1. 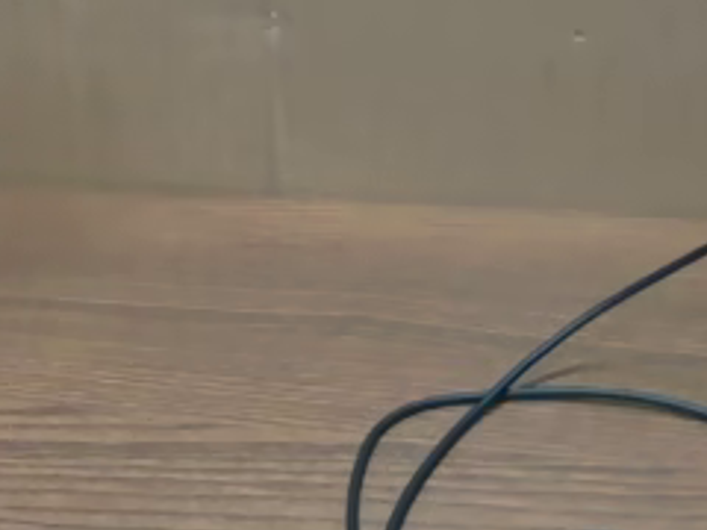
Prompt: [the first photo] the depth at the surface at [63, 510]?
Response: 38.0 cm from the camera.

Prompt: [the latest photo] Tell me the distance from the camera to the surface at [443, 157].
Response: Roughly 62.7 cm.

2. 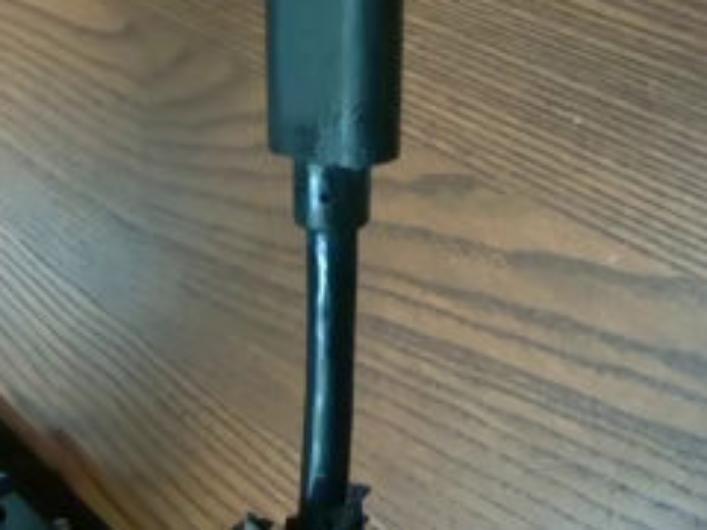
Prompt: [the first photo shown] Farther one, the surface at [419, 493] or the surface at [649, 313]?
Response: My answer is the surface at [649, 313].

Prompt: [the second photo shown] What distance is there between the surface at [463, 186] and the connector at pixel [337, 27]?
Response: About 22.3 cm.

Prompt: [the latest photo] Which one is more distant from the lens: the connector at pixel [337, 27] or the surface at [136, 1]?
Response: I'd go with the surface at [136, 1].

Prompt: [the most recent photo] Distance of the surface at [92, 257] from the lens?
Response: Looks like 41.8 cm.

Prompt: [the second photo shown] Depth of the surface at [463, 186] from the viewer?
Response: The camera is 30.5 cm from the surface at [463, 186].

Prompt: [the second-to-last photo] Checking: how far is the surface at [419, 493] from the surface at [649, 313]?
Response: Roughly 18.9 cm.

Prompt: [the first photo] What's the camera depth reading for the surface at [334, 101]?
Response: It's about 62.3 cm away.

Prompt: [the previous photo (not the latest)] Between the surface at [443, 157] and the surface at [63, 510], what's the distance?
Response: Approximately 34.5 cm.

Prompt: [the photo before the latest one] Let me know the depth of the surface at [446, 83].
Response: Somewhere near 60.5 cm.

